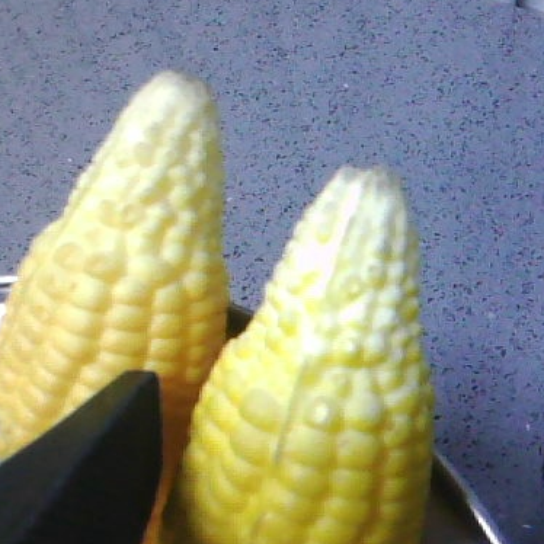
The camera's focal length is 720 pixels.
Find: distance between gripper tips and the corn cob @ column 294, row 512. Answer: 2.0 centimetres
